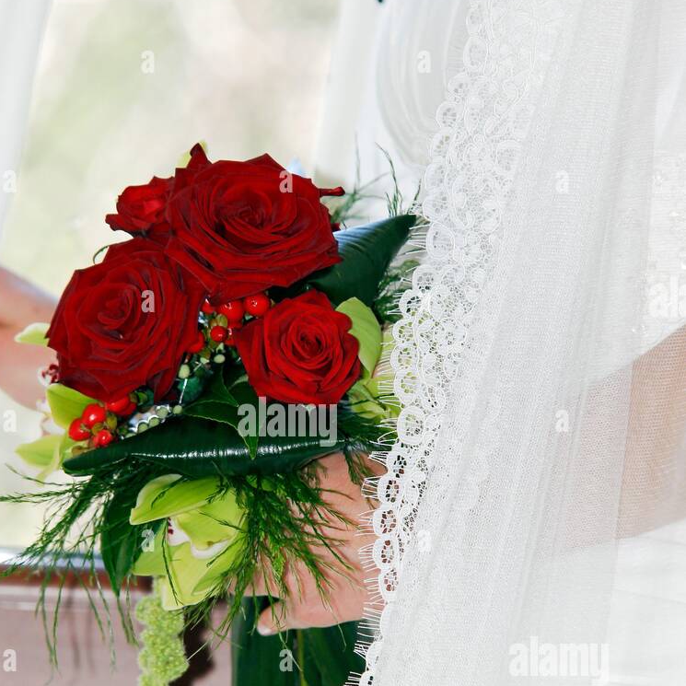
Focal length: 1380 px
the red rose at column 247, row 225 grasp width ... 7.3 cm.
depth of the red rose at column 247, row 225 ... 58.3 cm.
